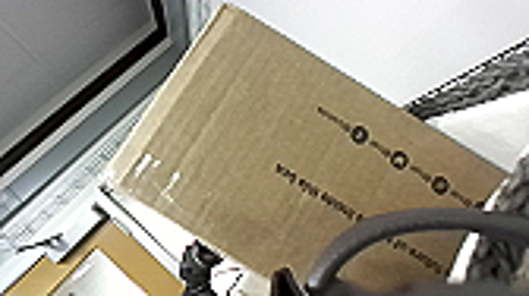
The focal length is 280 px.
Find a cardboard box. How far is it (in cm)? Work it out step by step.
Location: (272, 155)
Edge pixels: (249, 264), (358, 87)
Size in pixels = √((358 − 249)² + (264 − 87)²) = 208 px
True size ≈ 11.4 cm
Depth = focal length × true size ÷ size in pixels = 280 × 11.4 ÷ 208 = 15.3 cm
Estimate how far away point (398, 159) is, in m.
0.153
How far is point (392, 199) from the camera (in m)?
0.152
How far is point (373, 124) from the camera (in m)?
0.152
